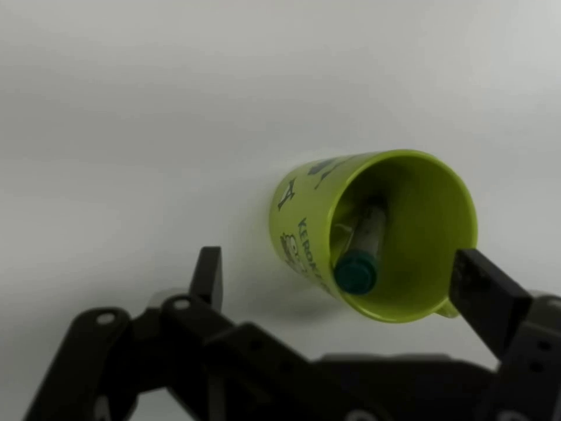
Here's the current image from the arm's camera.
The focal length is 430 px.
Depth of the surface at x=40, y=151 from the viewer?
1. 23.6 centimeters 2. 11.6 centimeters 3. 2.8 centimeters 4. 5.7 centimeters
1
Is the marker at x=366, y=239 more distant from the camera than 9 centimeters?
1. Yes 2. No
1
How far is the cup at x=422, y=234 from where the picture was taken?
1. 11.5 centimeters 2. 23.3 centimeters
2
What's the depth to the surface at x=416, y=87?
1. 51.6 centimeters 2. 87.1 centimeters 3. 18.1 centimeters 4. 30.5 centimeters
4
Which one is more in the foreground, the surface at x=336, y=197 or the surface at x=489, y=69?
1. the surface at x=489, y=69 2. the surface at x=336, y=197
2
